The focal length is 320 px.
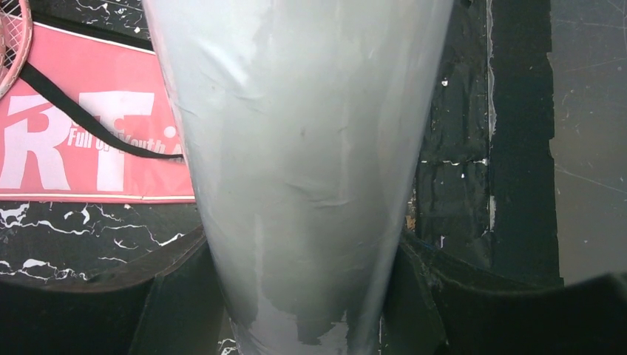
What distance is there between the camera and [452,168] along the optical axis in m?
0.30

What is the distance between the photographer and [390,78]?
0.06 meters

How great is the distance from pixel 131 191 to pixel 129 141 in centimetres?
4.9

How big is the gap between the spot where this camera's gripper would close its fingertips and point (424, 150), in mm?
199

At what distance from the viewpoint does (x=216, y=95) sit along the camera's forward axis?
0.06m

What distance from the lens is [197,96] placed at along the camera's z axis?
0.204 feet

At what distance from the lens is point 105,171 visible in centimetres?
32.0

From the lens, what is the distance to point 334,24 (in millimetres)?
54

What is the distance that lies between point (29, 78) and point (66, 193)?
0.13 metres

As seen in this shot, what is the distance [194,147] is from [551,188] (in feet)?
1.07

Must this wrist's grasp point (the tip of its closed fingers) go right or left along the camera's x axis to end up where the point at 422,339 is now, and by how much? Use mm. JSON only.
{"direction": "right", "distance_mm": 32}

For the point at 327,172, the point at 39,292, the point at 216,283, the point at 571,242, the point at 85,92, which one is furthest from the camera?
the point at 85,92

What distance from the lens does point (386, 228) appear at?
0.267 feet

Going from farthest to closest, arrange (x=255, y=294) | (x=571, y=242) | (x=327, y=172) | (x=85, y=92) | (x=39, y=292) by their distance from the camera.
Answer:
(x=85, y=92) → (x=571, y=242) → (x=255, y=294) → (x=327, y=172) → (x=39, y=292)

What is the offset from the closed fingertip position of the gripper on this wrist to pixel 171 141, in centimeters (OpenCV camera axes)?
(-13.1, -5.6, 16.4)

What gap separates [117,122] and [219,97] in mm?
315

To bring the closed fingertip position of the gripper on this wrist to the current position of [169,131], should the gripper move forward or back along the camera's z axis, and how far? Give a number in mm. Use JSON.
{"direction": "forward", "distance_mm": 165}

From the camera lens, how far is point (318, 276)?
0.08 meters

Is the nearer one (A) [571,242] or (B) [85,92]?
(A) [571,242]

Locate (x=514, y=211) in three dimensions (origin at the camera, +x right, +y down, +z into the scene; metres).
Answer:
(0.188, 0.027, 0.288)

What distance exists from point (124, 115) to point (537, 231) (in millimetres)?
407

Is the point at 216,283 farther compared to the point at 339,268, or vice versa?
the point at 216,283

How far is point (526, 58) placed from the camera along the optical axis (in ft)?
0.97

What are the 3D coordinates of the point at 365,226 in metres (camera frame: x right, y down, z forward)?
(0.014, 0.011, 0.077)

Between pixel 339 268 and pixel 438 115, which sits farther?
pixel 438 115

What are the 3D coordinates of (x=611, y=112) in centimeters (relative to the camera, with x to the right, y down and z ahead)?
(27.3, -6.2, 28.5)
